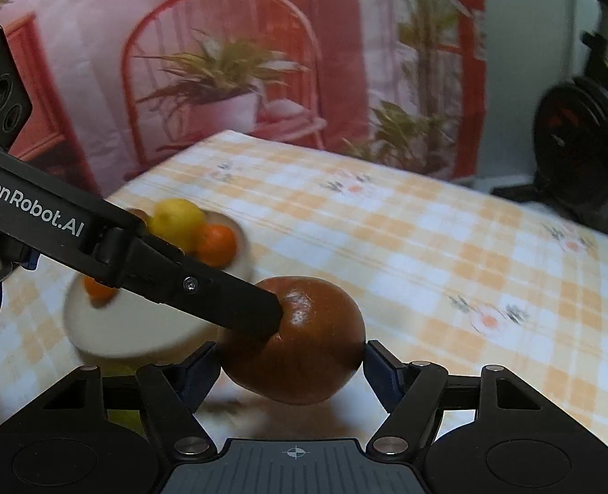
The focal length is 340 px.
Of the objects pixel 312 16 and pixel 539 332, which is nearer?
pixel 539 332

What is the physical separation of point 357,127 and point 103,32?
61.3 cm

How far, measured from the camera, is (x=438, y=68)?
0.727 meters

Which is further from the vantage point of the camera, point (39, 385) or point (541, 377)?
point (39, 385)

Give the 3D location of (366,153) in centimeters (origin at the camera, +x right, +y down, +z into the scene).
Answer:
(15.8, -23.8, 82.5)

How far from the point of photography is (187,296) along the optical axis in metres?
0.109

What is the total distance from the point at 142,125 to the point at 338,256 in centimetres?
54.4

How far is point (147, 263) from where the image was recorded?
9.2 centimetres

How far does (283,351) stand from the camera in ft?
0.387

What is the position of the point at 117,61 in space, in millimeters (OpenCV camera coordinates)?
(-358, -371, 513)

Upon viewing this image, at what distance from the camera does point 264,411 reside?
202 millimetres

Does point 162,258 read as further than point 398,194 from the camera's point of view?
No

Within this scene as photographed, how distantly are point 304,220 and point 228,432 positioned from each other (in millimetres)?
232

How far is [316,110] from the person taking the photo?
72.4 cm

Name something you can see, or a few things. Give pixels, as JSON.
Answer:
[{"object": "green fruit", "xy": [122, 415]}]

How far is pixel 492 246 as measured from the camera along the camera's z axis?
0.296 m

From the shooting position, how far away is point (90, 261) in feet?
0.246

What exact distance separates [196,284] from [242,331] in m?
0.022
